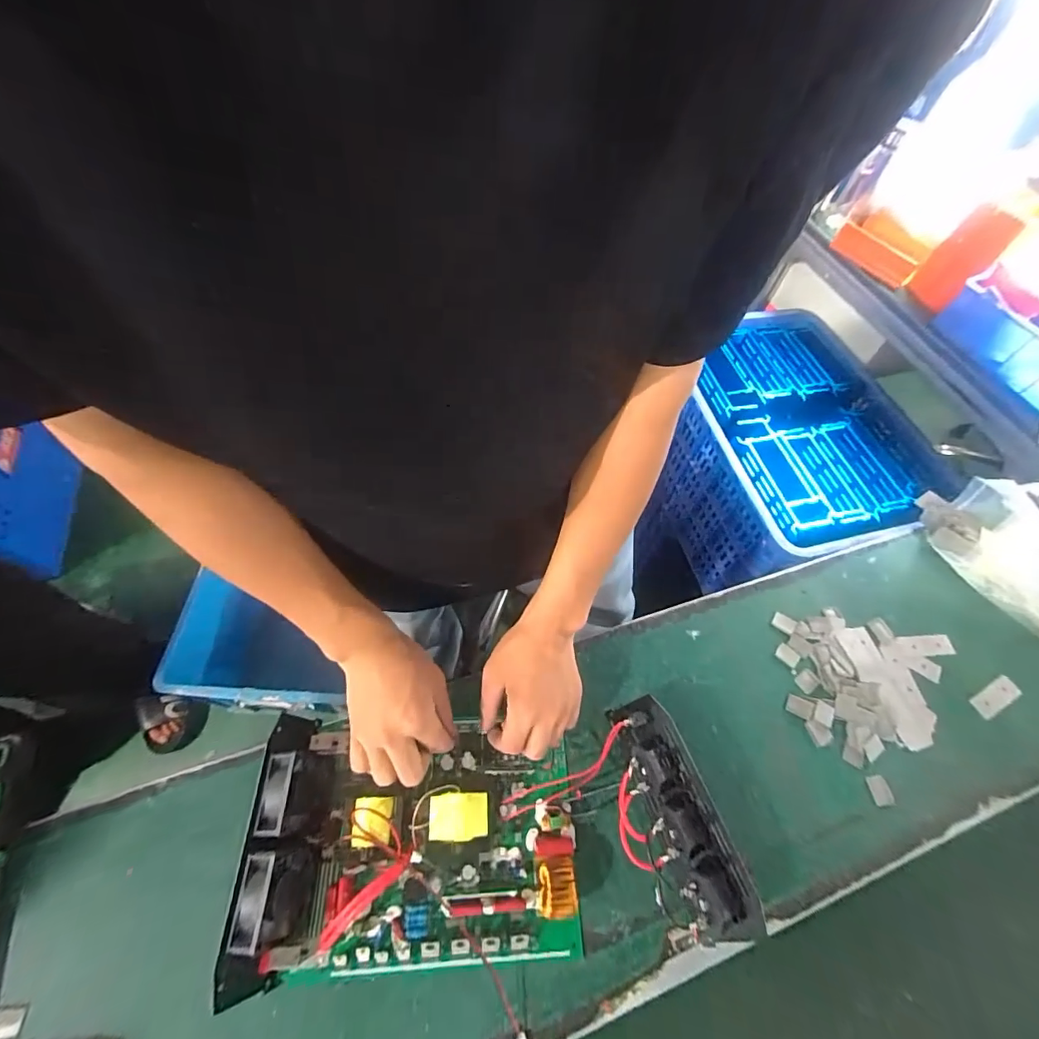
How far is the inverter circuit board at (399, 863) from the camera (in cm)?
38.6
